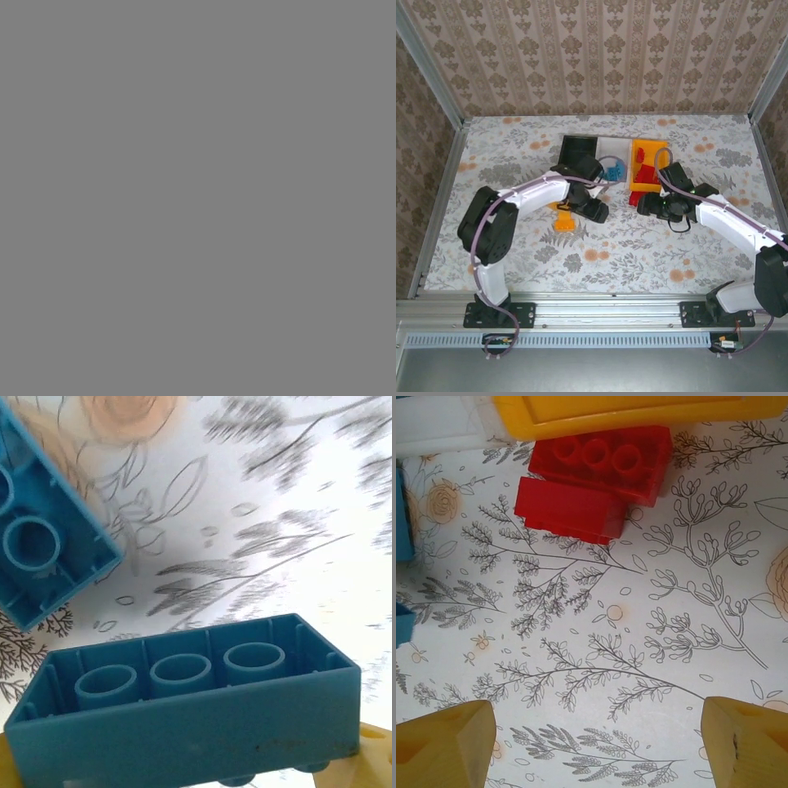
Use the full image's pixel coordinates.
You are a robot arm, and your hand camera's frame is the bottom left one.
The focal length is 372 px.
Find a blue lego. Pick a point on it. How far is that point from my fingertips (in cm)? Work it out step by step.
Where the fingertips would meet: at (190, 735), depth ≈ 9.4 cm
Blue lego: at (189, 714), depth ≈ 6.4 cm
Ahead = object depth − fingertip depth = 6.4 − 9.4 = -3.0 cm
Right of the fingertips ≈ -0.1 cm
Down from the fingertips ≈ -1.5 cm
Distance = √(ahead² + right² + down²) = √((-3.0)² + (-0.1)² + (-1.5)²) = 3.4 cm
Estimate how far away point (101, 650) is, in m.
0.089
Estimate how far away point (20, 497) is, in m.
0.088
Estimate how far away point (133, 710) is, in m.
0.063
